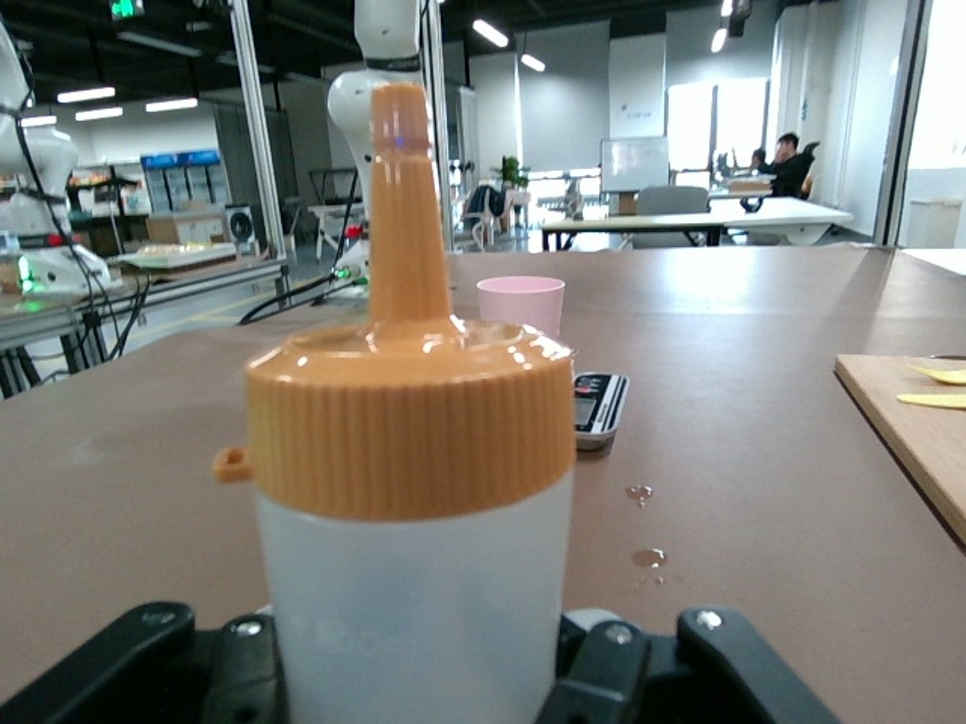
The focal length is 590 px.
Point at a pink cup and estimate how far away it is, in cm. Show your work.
Pixel: (524, 300)
Edges: (479, 298), (560, 307)
Apparent span = √((560 − 479)² + (307 − 298)²) = 81 px
Actual span ≈ 6.8 cm
Depth = focal length × actual span ÷ apparent span = 590 × 6.8 ÷ 81 = 49.5 cm
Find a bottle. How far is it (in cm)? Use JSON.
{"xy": [408, 459], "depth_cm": 6.3}
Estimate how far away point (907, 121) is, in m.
1.370
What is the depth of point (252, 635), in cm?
10.9
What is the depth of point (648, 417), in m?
0.520
